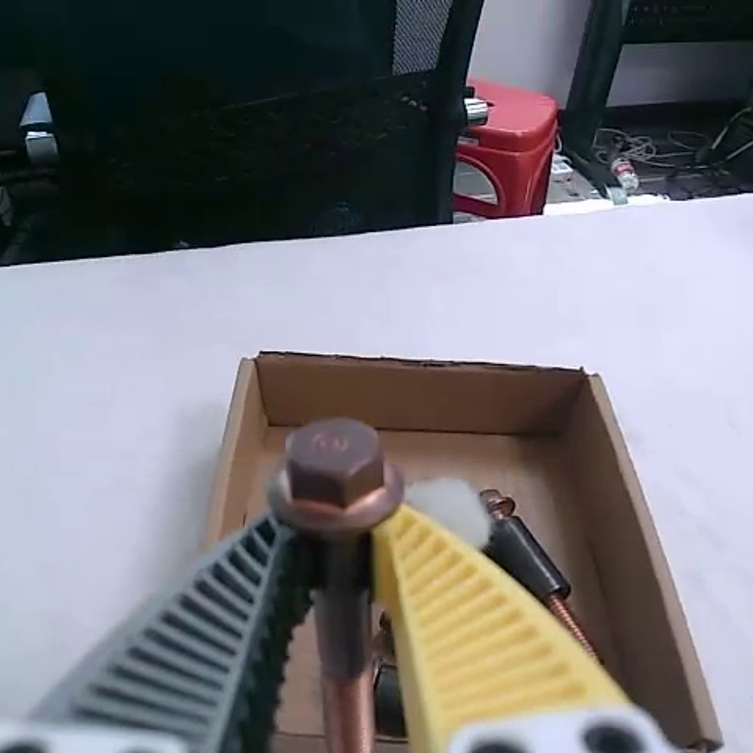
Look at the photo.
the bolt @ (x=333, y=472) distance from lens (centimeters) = 11.5
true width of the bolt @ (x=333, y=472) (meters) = 0.016
